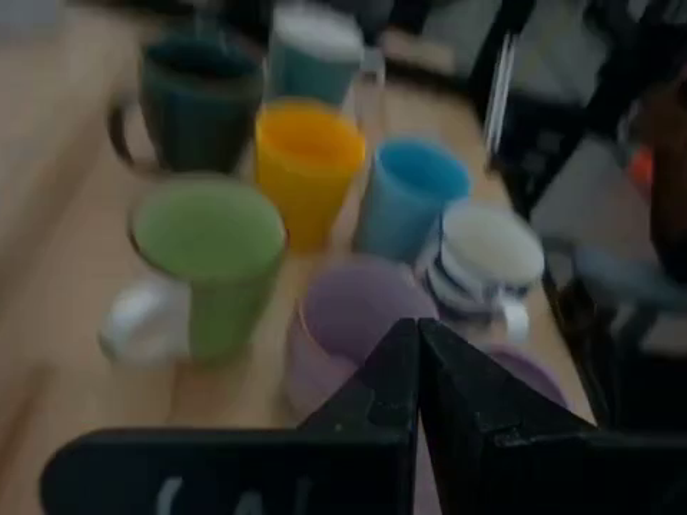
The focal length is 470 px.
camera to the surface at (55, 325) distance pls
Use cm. The depth is 31.9 cm.
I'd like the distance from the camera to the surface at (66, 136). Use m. Somewhere near 0.445 m.
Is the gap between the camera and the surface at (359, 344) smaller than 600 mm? Yes.
